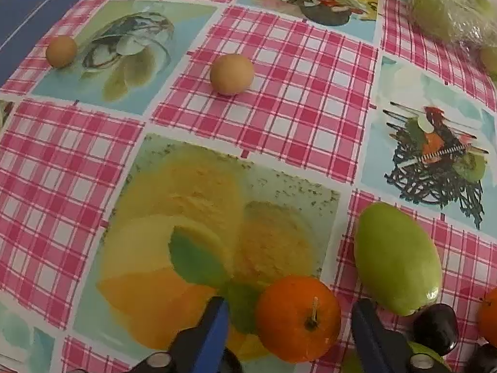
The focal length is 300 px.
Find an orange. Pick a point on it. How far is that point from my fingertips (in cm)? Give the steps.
Where the fingertips would meet: pixel (286, 302), depth ≈ 13.1 cm
Orange: pixel (297, 311), depth ≈ 11.1 cm
Ahead = object depth - fingertip depth = 11.1 - 13.1 = -2.0 cm
Right of the fingertips ≈ 0.4 cm
Down from the fingertips ≈ -0.2 cm
Straight-line distance = √(ahead² + right² + down²) = √((-2.0)² + 0.4² + (-0.2)²) = 2.0 cm
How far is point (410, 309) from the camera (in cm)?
12.3
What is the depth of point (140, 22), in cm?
17.0
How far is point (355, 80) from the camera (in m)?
0.182
